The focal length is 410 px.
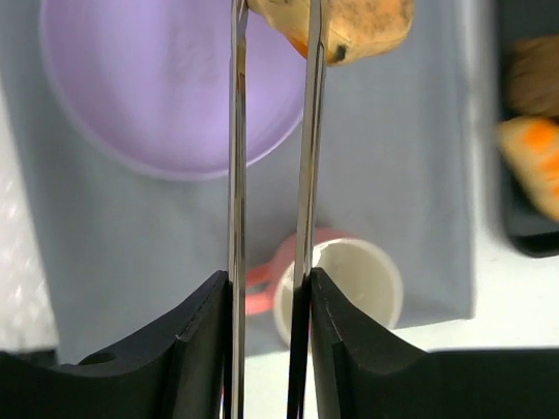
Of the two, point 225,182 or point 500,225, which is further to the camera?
point 500,225

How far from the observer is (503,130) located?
329mm

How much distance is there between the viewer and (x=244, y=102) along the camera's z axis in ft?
1.07

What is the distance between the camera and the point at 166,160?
0.32m

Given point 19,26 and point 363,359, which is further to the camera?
point 19,26

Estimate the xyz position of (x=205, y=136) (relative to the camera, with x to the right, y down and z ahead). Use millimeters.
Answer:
(-59, -58, 328)

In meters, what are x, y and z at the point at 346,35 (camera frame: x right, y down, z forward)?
(0.033, -0.085, 0.203)

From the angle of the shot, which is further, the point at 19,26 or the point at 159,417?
the point at 19,26

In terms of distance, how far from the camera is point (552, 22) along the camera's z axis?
1.179ft

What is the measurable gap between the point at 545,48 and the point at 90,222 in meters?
0.39

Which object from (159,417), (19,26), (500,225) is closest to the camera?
(159,417)

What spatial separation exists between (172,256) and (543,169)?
310mm

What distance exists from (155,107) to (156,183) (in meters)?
0.06

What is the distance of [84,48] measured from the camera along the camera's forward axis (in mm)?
309

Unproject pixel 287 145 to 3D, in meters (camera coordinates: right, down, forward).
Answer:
(0.006, -0.053, 0.341)

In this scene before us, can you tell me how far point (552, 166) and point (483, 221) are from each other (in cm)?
7.5

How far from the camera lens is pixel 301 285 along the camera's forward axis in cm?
13.0

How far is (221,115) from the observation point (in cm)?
32.9

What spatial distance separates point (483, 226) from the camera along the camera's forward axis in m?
0.37

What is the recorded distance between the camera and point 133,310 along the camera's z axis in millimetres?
339

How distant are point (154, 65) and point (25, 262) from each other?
7.37 inches

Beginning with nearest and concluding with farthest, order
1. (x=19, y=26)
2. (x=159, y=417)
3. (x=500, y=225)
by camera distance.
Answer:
(x=159, y=417), (x=19, y=26), (x=500, y=225)

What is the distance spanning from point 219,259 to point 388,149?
0.17 metres
